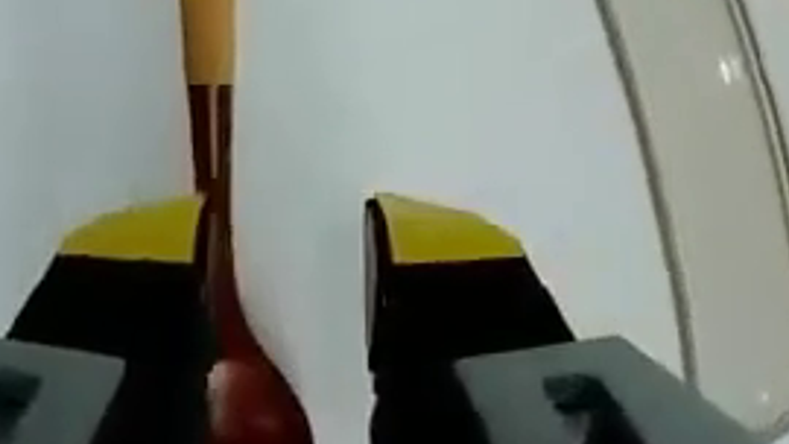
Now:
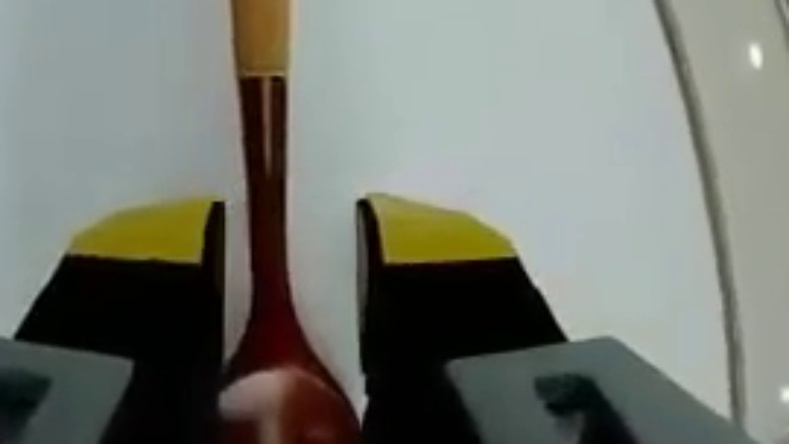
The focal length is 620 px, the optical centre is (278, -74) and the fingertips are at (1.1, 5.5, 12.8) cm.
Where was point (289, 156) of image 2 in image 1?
[234, 160]
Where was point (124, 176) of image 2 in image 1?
[89, 180]
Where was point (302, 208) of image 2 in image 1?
[247, 210]
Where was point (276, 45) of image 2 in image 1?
[222, 55]
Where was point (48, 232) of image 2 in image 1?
[16, 234]
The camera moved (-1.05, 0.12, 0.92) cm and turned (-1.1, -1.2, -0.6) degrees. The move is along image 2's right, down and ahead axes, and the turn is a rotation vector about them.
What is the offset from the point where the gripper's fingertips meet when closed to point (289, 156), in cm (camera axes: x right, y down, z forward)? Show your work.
In image 1: (234, 160)
Lens distortion: small
Without the rotation = (234, 160) rotated by (1.1, 1.2, 0.6) degrees = (245, 146)
Disparity in x = 245 − 289 = -44 px
Pixels from centre = 245 − 278 = -33 px
Depth = (focal length × move right − pixels from centre × move ahead) ÷ disparity = (620 × (-1.05) − (-33) × 0.92) ÷ (-44) = (-651 − (-30.36)) ÷ (-44) = -620.64 ÷ (-44) = 14.1 cm
Right of the camera ≈ 0.3 cm
Down from the camera ≈ 5.5 cm
Offset = (right, down, depth) − fingertips = (0.3, 5.5, 14.1) − (1.1, 5.5, 12.8) = (-0.8, 0.0, 1.3) cm
Between the fingers? maybe
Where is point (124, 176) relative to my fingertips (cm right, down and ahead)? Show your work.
In image 1: (89, 180)
Lens distortion: too large to triangulate
Depth ≈ 14.4 cm
Right of the camera ≈ -3.9 cm
Down from the camera ≈ 6.3 cm
Offset = (right, down, depth) − fingertips = (-3.9, 6.3, 14.4) − (1.1, 5.5, 12.8) = (-5.0, 0.8, 1.6) cm
Between the fingers? no
